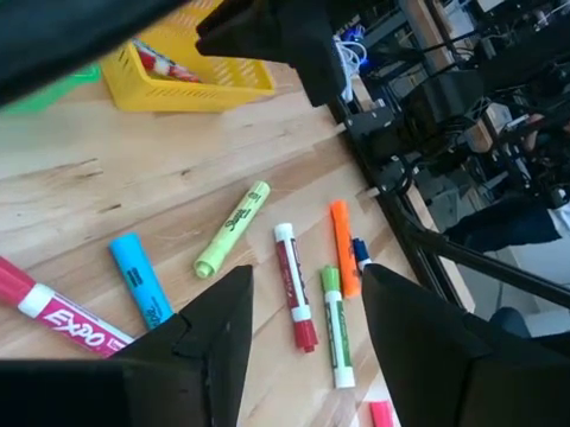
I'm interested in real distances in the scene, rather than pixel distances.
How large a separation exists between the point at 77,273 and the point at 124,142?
10.9 cm

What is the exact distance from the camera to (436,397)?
0.069 metres

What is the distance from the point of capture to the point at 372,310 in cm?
9.8

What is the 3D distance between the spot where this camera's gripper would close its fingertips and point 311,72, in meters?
0.170

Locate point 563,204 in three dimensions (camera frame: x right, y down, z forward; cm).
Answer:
(117.0, -3.7, 162.6)

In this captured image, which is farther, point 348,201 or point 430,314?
point 348,201

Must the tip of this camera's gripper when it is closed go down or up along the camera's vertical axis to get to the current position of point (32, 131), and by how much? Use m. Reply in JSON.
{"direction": "up", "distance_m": 0.073}

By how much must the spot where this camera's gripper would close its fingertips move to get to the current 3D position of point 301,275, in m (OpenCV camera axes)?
(0.007, 0.039, 0.255)

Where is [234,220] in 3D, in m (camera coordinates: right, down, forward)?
(-0.043, 0.006, 0.328)

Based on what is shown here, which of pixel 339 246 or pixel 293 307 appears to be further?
pixel 339 246

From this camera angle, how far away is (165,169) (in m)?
0.312

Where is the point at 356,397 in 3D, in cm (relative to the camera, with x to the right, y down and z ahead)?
(7.2, 18.6, 38.6)

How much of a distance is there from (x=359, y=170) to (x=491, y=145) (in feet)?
4.499

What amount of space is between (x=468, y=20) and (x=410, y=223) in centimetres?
167.9

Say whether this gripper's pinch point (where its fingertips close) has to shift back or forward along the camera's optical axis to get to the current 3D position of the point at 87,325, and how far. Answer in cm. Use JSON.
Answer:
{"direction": "forward", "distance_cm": 10.0}

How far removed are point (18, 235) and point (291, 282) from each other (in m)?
0.221

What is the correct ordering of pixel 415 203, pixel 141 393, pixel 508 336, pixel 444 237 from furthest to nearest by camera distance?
pixel 415 203 → pixel 444 237 → pixel 508 336 → pixel 141 393

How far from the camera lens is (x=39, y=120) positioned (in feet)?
0.815

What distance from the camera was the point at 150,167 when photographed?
0.301 metres

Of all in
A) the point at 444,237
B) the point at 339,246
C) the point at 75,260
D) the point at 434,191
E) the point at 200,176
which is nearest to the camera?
the point at 75,260

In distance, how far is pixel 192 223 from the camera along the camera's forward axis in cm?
31.3

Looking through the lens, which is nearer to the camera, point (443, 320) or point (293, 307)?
point (443, 320)

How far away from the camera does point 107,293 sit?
0.788ft

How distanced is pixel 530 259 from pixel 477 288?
1.545 m

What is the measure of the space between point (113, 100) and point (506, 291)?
11.542 feet

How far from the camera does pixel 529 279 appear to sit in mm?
513

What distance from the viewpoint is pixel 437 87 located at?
49.7 cm
